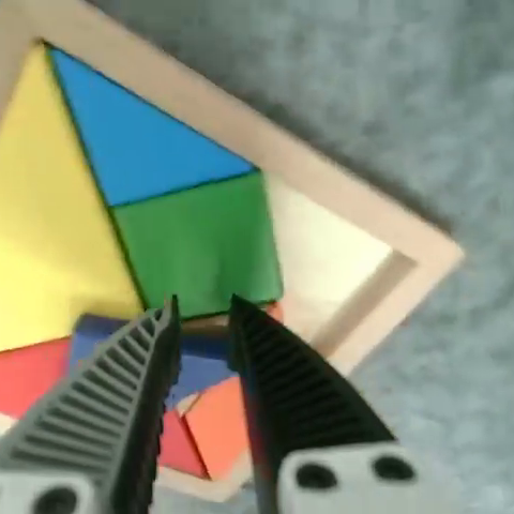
If the camera were pointing due north, would the yellow triangle at <35, 261> be west or east of the green square? west
After a vertical flip of this frame, where would the yellow triangle at <35, 261> appear: left or right? left
If a horizontal line swept up the image from its bottom edge, which would it touch first, the green square or the red triangle at <2, 382>? the red triangle
If paint floods the photo upward from the bottom, does the red triangle at <2, 382> stay clear of it longer than the yellow triangle at <35, 261>? no
After rotating the frame by 180°, which direction from the green square, right or left, would you look to find the red triangle at <2, 382>? right
